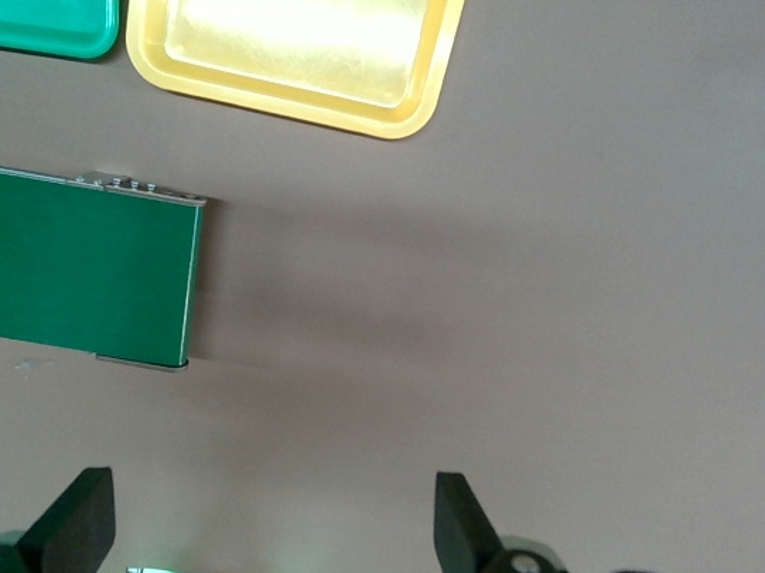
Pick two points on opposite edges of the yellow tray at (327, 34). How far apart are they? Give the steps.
True span ≈ 27.0 cm
Edges: (127, 41), (453, 41)
Apparent span = 453 − 127 = 326 px
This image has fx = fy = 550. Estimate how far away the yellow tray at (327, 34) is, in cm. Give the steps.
Depth = focal length × true span / apparent span = 550 × 27.0 / 326 = 45.6 cm
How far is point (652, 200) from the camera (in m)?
0.508
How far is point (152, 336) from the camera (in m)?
0.493
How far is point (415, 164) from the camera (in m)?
0.504
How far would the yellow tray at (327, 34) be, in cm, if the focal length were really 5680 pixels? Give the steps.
Depth = focal length × true span / apparent span = 5680 × 27.0 / 326 = 470.4 cm
